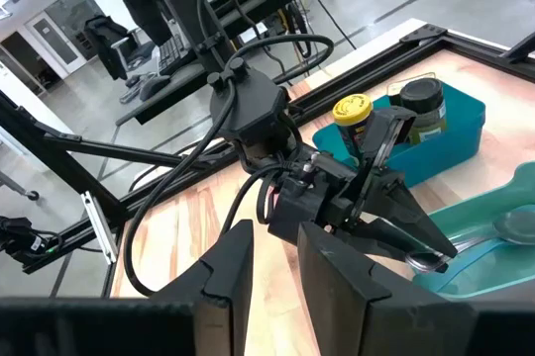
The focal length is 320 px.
fingers to the yellow-lidded bottle how far
Use mm. Reply in plain English. The yellow-lidded bottle sits 333 millimeters from the gripper's fingertips.
gripper to the metal spoon at [525, 226]: go left or go right? Reply in plain English. Aligning the TCP with the metal spoon at [525, 226] requires a shift to the right.
